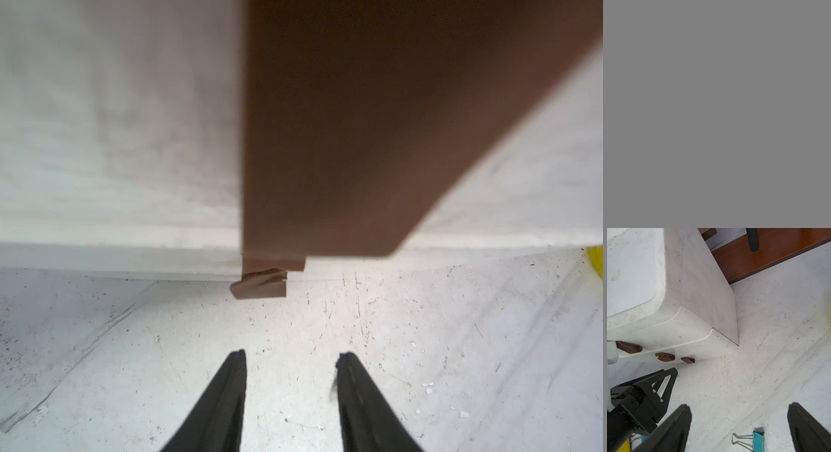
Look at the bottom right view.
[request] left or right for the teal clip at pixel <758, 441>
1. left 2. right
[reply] 2
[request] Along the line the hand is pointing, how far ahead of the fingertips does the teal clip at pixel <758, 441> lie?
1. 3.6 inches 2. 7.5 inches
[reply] 1
